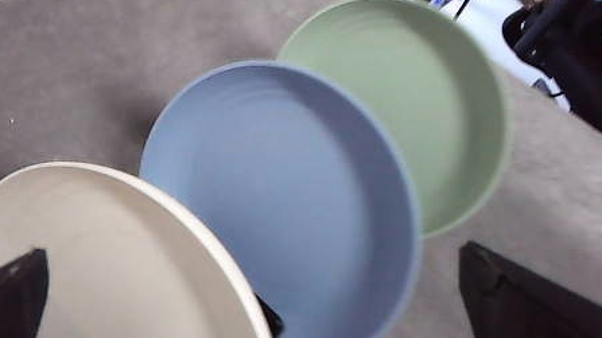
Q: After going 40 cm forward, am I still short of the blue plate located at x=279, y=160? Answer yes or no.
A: No
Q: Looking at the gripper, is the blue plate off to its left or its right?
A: Right
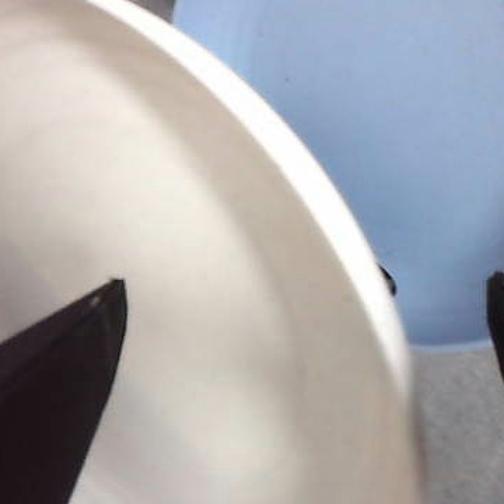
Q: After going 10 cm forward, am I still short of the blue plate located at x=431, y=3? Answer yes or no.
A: Yes
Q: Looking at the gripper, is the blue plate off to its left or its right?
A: Right
